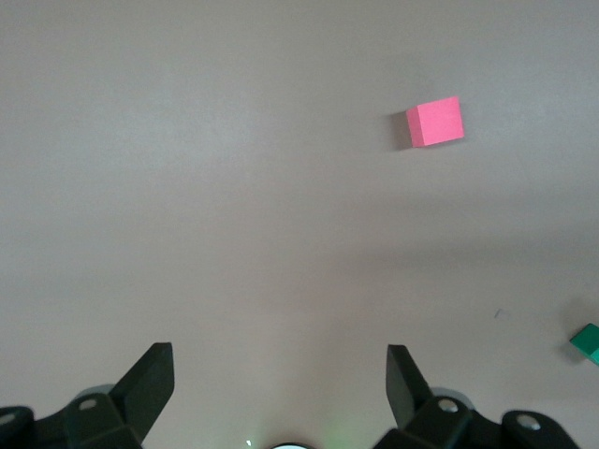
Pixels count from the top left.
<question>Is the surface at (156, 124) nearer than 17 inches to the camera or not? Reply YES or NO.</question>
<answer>NO</answer>
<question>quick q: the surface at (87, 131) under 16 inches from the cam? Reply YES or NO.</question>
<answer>NO</answer>
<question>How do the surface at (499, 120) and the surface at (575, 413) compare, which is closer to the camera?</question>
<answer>the surface at (499, 120)</answer>
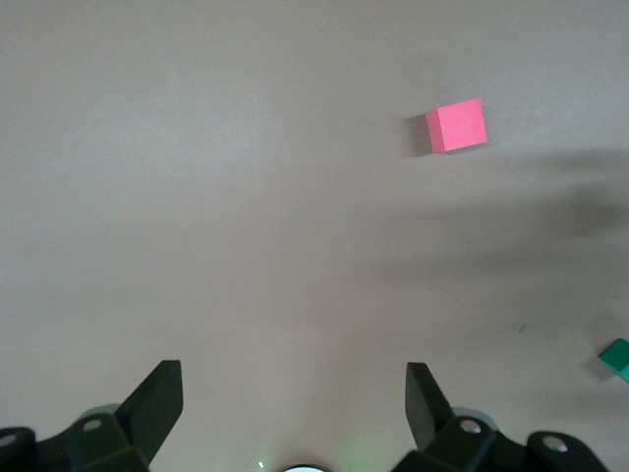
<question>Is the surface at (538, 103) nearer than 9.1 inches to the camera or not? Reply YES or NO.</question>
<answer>NO</answer>
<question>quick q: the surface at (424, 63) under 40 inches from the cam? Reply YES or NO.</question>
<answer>YES</answer>
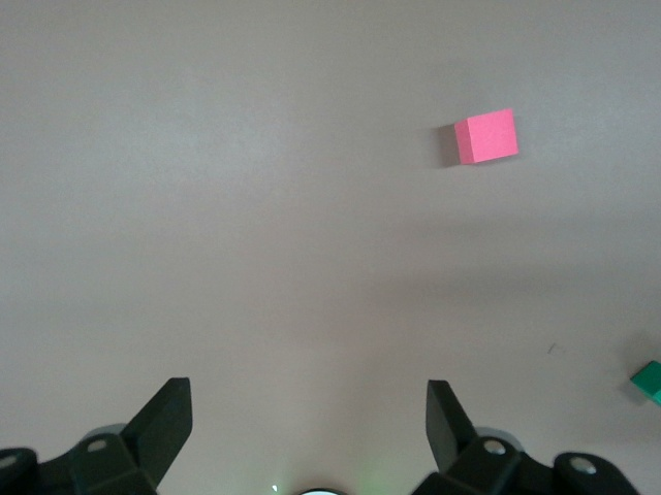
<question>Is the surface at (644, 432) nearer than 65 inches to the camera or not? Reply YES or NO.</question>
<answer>YES</answer>
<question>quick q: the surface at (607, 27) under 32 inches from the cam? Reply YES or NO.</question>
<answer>YES</answer>
